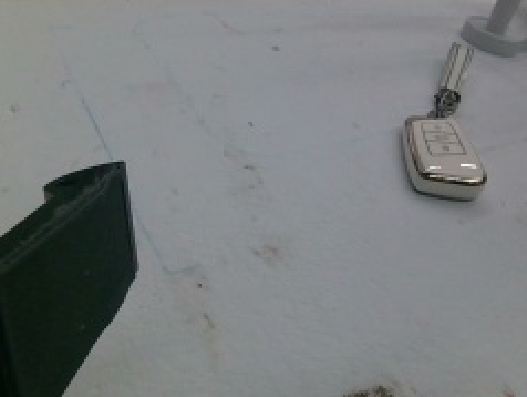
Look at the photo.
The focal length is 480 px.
Query: Suppose the fob gets nudged to the left in the picture; would it end up more centred?
Result: Yes
Query: A hand reaching in from which edge of the photo is less likely to knock the fob, right or left?
Result: Left
